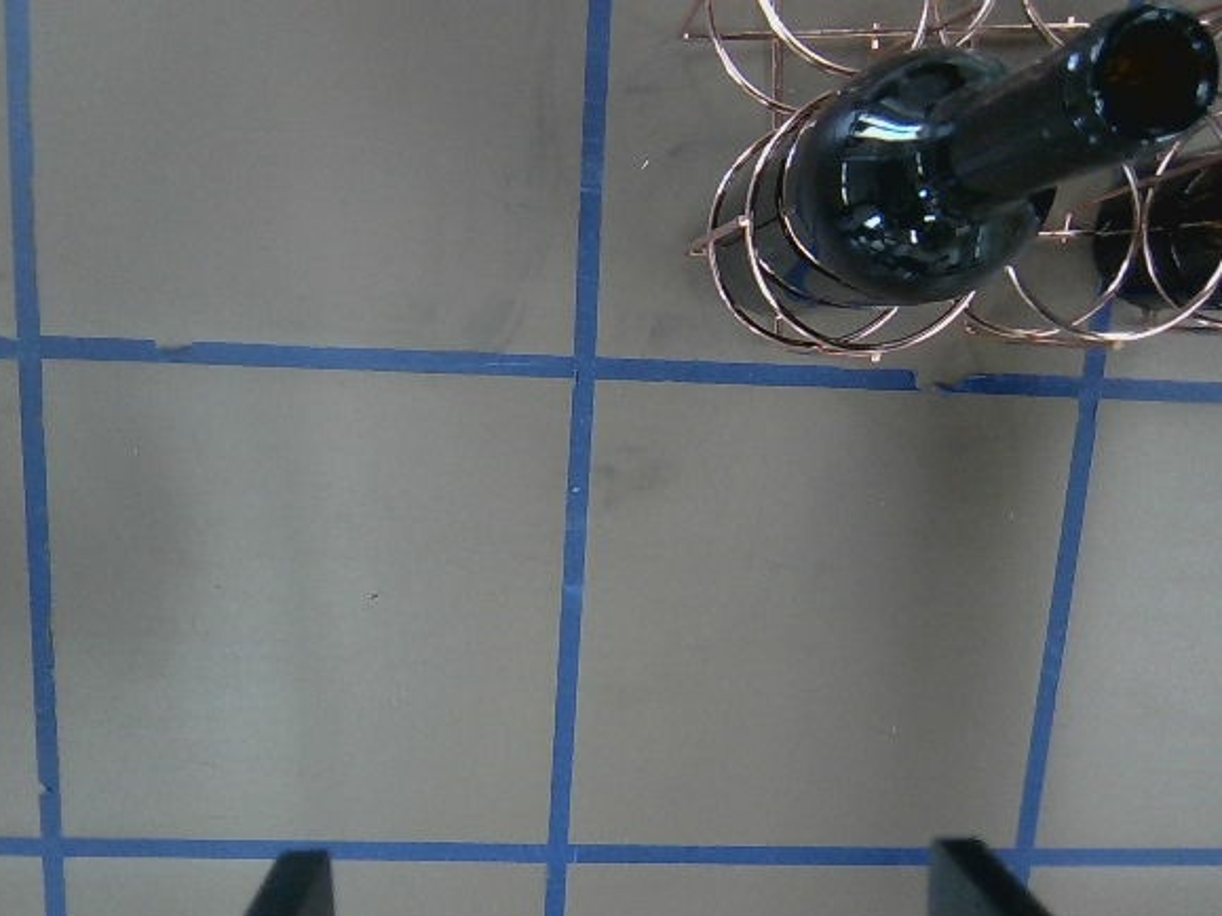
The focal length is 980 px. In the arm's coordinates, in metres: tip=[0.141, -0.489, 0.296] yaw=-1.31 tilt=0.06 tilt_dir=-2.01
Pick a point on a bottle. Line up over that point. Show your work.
Bottle: pixel (914, 184)
Spot straight below the gripper: (551, 549)
Offset right in the image ≈ 0.091 m
Offset up in the image ≈ 0.130 m
Image right, in the arm's axes = (cos(yaw), sin(yaw)) = (cos(-1.31), sin(-1.31)) = (0.258, -0.966)
Image up, in the arm's axes = (-sin(yaw), cos(yaw)) = (0.966, 0.258)
Move = offset right * image right + offset up * image up = 0.091 * (0.258, -0.966) + 0.130 * (0.966, 0.258) = (0.149, -0.054) m
Target = tip + move = (0.141, -0.489) + (0.149, -0.054) = (0.290, -0.543) m
Length of the move = sqrt(0.149^2 + (-0.054)^2) = 0.158 m
Lined up already (within 0.02 m)? 0.158 >= 0.02, so no
